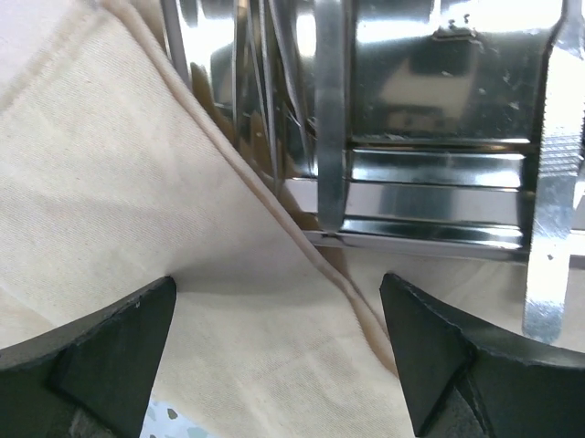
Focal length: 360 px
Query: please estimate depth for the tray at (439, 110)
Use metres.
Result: 0.115
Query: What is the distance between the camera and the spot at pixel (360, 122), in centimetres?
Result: 12.4
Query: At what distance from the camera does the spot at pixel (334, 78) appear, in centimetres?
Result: 12.0
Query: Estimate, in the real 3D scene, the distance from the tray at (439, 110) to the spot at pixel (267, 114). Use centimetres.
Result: 6.0
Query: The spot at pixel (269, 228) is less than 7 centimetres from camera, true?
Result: no
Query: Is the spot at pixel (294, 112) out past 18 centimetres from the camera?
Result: no
